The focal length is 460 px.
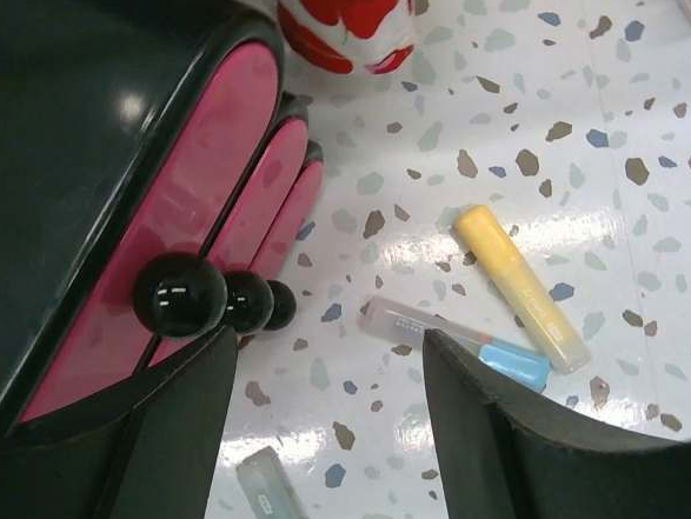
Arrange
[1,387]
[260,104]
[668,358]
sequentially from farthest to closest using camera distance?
[668,358] → [260,104] → [1,387]

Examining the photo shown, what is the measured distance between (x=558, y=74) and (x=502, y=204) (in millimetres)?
100

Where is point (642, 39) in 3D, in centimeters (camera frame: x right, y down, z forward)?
(20.3, -15.1, 30.9)

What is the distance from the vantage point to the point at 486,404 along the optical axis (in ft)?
0.28

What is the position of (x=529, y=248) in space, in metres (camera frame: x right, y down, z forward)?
(0.120, -0.007, 0.298)

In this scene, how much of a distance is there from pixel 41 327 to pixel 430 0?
318 mm

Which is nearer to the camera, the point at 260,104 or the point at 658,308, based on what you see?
the point at 260,104

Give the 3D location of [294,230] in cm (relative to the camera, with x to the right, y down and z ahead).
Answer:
(-3.2, -1.8, 29.1)

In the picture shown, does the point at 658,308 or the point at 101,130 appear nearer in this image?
the point at 101,130

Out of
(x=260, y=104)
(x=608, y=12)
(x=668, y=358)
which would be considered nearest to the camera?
(x=260, y=104)

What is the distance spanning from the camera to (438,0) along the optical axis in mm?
324

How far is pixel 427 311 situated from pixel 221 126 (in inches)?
7.51

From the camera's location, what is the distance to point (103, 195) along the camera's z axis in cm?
13.1

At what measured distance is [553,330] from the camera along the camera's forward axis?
27.7cm

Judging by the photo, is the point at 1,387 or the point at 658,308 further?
the point at 658,308

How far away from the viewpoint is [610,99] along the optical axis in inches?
12.04

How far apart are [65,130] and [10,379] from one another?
72 millimetres

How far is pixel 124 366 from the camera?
0.17m

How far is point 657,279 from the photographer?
28.9 cm

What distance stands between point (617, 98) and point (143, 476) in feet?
1.14

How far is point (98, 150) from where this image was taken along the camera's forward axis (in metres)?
0.13

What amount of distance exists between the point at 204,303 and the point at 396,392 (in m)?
0.18

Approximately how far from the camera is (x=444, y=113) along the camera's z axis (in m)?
0.31
